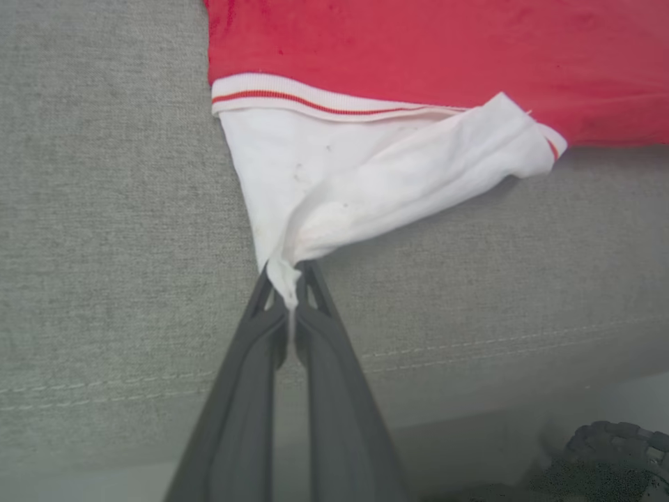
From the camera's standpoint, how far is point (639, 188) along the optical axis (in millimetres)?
209

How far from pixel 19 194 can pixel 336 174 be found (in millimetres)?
127

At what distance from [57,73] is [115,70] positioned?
25 millimetres

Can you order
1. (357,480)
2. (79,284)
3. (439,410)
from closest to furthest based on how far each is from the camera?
(357,480) < (79,284) < (439,410)

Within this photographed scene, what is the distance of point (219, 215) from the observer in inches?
5.46

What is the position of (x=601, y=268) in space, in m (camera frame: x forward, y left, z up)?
(0.191, -0.143, -0.009)

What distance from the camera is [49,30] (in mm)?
142

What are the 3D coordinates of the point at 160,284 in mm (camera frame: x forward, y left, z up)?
(128, 68, -13)

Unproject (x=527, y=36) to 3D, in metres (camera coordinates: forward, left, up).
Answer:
(0.217, -0.124, 0.137)

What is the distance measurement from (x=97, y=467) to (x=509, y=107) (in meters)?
0.235

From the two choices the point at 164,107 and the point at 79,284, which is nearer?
the point at 79,284

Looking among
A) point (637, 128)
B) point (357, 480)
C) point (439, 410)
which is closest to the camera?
point (357, 480)

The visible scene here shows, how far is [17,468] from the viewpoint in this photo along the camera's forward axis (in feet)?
0.358

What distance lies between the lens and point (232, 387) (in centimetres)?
6.2

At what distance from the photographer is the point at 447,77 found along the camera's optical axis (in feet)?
0.616

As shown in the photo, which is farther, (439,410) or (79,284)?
(439,410)

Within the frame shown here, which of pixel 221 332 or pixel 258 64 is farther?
pixel 258 64

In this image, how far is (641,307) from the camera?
19.7 cm

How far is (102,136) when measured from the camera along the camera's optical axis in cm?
13.4

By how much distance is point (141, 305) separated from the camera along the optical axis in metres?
0.125

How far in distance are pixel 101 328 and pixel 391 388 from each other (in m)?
0.122

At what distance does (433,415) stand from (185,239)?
138 mm

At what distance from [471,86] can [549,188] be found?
70mm
